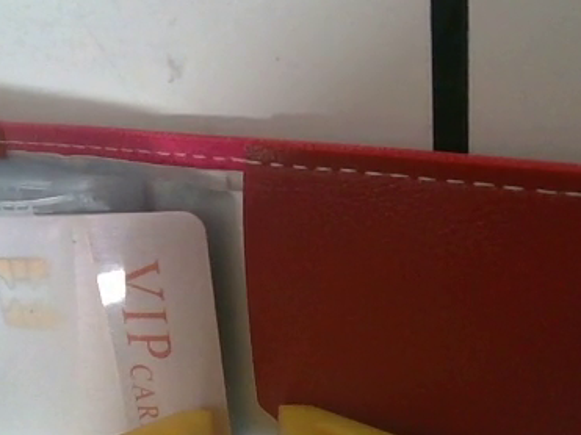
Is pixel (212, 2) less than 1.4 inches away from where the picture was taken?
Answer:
no
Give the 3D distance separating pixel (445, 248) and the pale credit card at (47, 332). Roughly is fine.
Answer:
2 inches
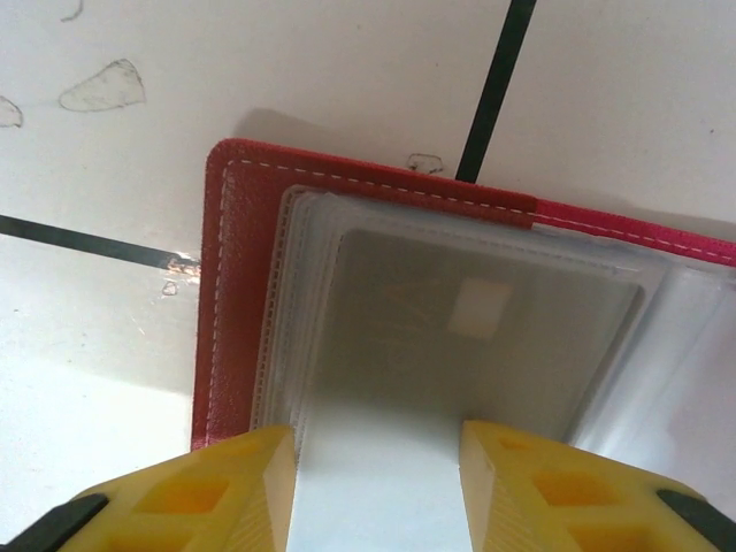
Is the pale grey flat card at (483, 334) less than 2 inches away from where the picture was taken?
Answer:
no
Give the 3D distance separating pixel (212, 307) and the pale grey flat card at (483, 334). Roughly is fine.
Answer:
2 inches
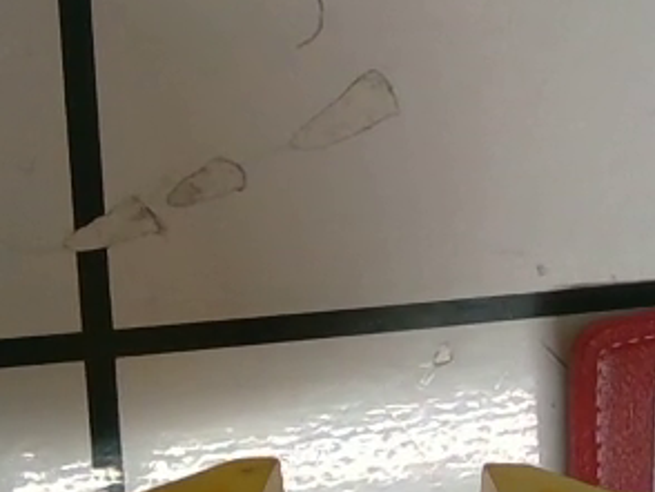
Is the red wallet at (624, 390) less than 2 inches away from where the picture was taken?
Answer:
no
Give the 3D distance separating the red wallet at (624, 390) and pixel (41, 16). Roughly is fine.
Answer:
4 inches
